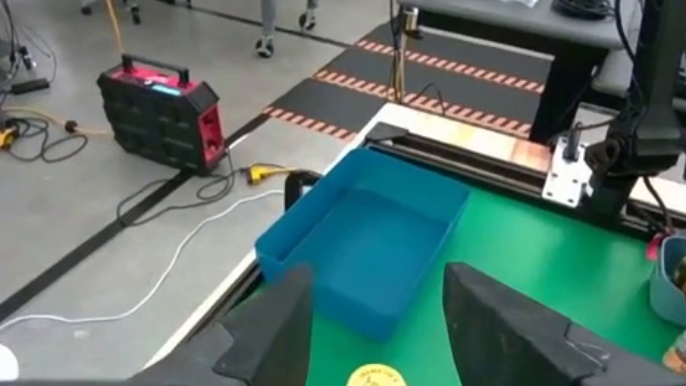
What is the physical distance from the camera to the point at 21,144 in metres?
2.275

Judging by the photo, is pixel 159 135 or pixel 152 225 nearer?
pixel 152 225

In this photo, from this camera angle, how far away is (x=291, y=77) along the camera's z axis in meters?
2.925

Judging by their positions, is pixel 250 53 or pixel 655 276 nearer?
pixel 655 276

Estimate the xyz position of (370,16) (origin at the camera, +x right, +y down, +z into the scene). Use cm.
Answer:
(21.9, -139.7, 378.5)

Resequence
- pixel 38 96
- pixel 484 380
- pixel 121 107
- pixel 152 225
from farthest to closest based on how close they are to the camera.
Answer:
pixel 38 96 > pixel 121 107 > pixel 152 225 > pixel 484 380

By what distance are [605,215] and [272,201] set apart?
148.8 cm

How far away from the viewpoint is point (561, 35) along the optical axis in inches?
36.45

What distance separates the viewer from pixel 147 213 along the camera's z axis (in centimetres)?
193.7

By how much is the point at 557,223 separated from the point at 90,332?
1433 mm

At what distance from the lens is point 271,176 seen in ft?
7.055

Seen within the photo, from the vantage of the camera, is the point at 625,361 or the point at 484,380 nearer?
the point at 625,361

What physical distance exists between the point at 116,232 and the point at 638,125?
1784 millimetres

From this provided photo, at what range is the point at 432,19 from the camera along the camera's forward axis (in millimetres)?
1053

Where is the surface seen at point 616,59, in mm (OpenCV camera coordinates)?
(545, -267, 955)

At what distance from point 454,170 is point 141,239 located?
1434 millimetres

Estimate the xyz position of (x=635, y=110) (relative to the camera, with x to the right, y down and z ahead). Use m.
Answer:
(0.368, -0.104, 0.602)

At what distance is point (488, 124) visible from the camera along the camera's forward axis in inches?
100.01

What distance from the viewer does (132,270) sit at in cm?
169.9

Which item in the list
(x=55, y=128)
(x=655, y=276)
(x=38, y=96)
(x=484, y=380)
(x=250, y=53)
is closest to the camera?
(x=484, y=380)

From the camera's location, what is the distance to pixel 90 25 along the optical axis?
3.445 m

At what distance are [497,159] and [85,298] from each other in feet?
4.744

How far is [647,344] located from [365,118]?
7.004ft
